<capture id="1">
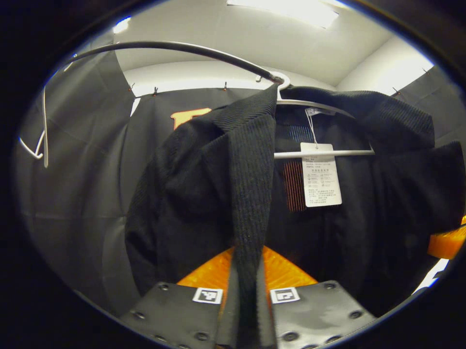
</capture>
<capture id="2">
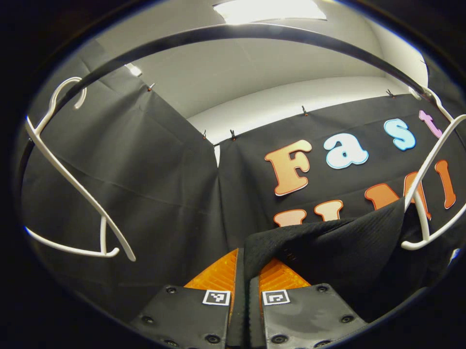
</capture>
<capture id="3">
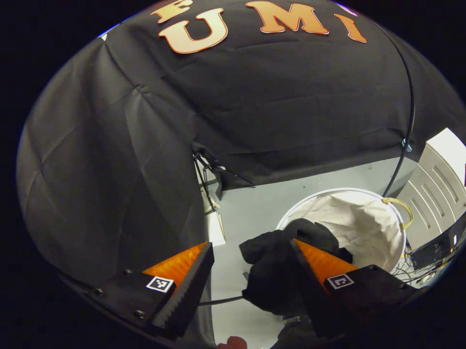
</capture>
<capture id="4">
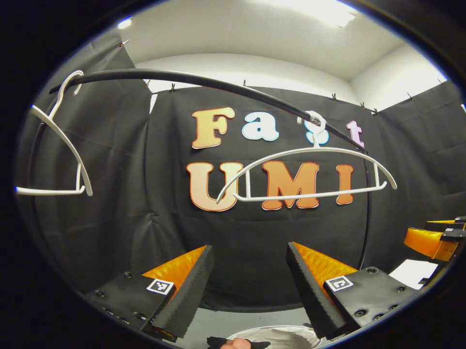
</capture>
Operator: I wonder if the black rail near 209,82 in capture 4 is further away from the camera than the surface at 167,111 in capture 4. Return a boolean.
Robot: False
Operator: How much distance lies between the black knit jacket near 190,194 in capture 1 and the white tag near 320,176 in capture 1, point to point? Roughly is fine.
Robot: 16 centimetres.
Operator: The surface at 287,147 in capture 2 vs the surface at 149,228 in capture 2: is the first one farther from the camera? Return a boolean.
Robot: True
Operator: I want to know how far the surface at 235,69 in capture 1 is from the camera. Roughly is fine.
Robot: 124 centimetres.
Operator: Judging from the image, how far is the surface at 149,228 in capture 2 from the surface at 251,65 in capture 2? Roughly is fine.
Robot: 166 centimetres.
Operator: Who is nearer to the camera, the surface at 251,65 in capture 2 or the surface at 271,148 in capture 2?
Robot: The surface at 271,148 in capture 2.
